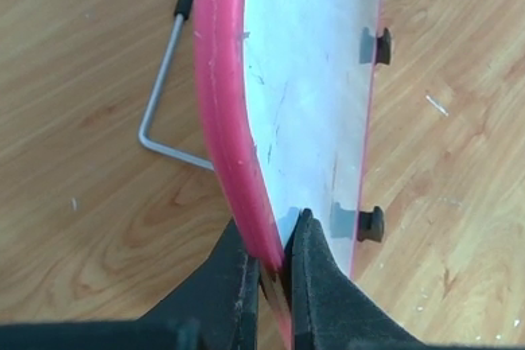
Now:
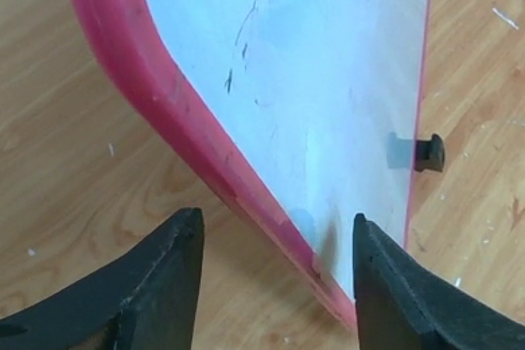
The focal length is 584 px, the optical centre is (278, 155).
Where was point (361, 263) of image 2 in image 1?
on the gripper
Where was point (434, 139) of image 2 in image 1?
[375, 211]
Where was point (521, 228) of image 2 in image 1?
[451, 297]
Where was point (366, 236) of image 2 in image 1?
on the gripper
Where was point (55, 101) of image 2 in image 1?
[22, 154]
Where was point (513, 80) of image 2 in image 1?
[444, 161]
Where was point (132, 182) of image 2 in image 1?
[92, 236]
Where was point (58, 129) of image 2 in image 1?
[23, 181]
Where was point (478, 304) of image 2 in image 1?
on the gripper
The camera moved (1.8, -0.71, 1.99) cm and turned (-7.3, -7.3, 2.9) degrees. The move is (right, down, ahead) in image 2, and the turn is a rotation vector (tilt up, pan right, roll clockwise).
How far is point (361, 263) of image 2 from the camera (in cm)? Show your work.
In image 1: it moves with the camera, so can't triangulate
Depth ≈ 12.4 cm
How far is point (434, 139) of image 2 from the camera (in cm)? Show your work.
In image 1: (375, 211)
Lens distortion: small
With the camera's turn undone = (375, 211) rotated by (7.3, 7.3, -2.9) degrees = (454, 130)
Disparity in x = 454 - 434 = 20 px
Pixels from centre = 454 - 278 = 176 px
Depth = (focal length * move right - pixels from centre * move ahead) / disparity = (584 * 1.8 - 176 * 1.99) / 20 = (1051.2 - 350.24) / 20 = 700.96 / 20 = 35.0 cm
